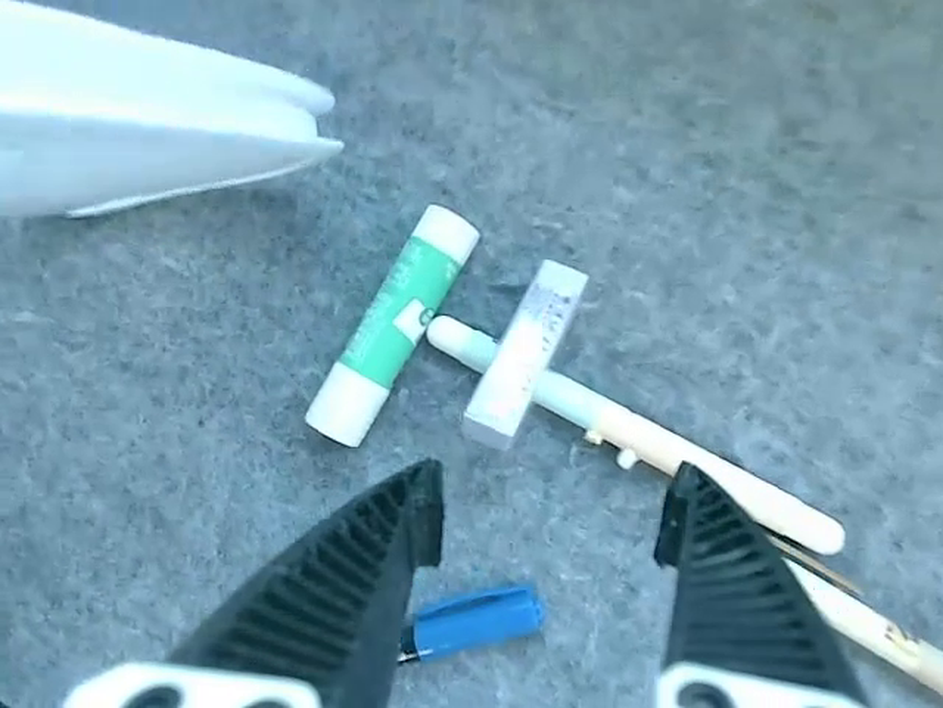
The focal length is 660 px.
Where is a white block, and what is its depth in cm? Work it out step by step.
Location: (526, 354)
Opposite edges: (480, 441), (567, 267)
Size in the image = √((567 - 480)² + (441 - 267)²) = 195 px
Physical size ≈ 6.1 cm
Distance = focal length × physical size / size in the image = 660 × 6.1 / 195 = 20.6 cm
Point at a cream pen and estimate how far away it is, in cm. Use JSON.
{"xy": [649, 450], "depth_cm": 20.3}
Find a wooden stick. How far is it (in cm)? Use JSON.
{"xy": [870, 627], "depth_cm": 19.2}
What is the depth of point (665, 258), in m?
0.220
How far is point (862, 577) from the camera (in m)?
0.202
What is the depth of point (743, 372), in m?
0.213
